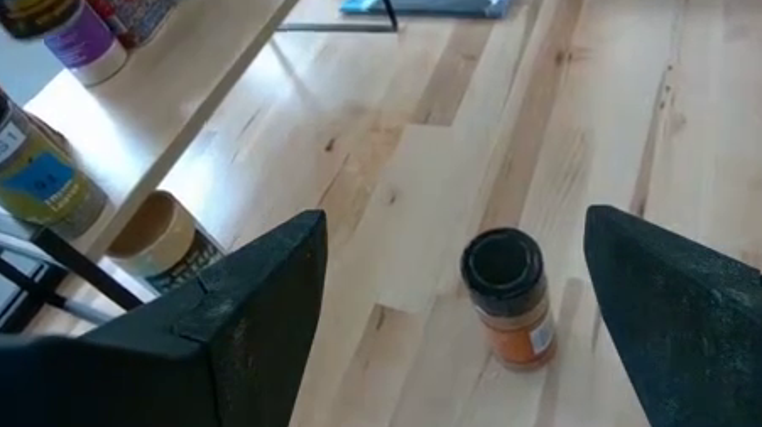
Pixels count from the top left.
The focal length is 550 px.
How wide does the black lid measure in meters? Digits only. 0.043
